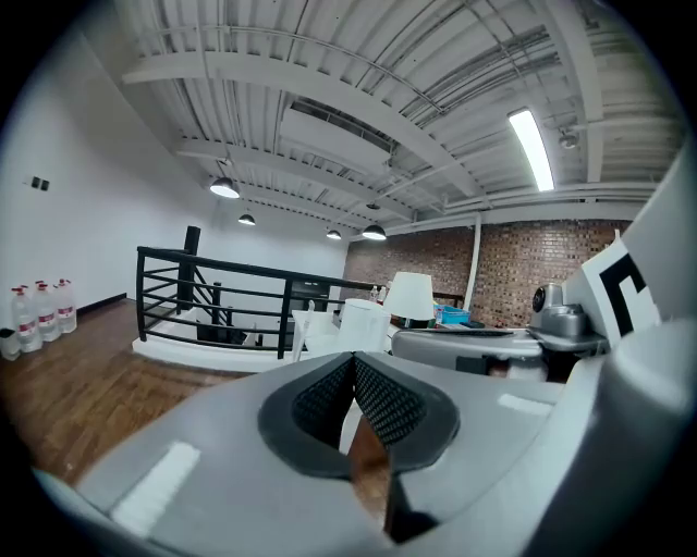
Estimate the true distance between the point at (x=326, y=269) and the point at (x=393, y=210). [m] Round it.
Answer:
3.8
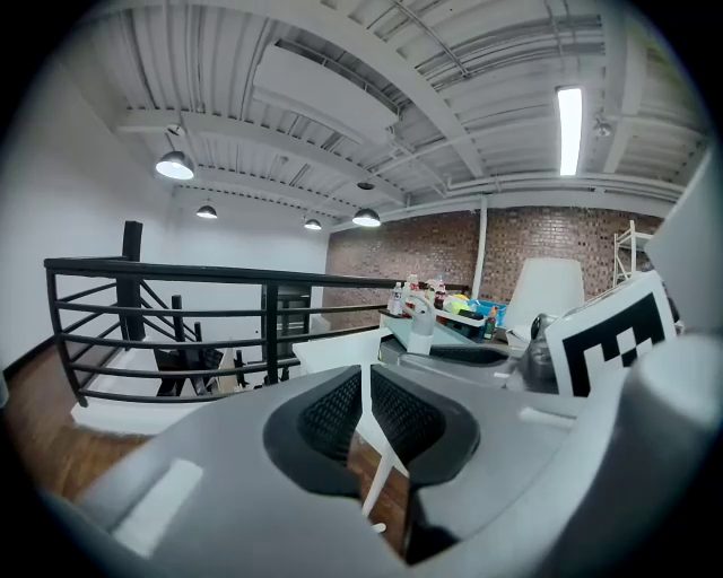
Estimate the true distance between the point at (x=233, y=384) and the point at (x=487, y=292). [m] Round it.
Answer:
5.6
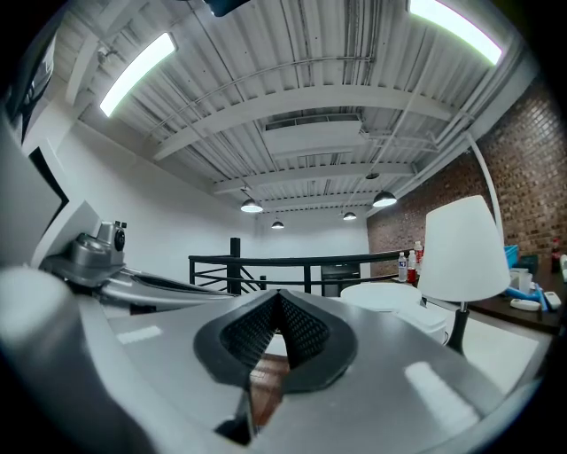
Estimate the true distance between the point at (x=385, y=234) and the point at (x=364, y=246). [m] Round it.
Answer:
1.3
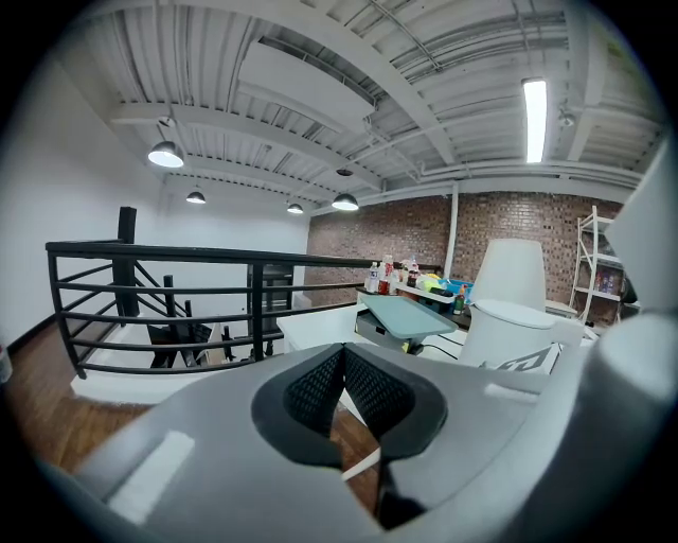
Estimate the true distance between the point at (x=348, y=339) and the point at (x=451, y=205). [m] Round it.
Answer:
3.3
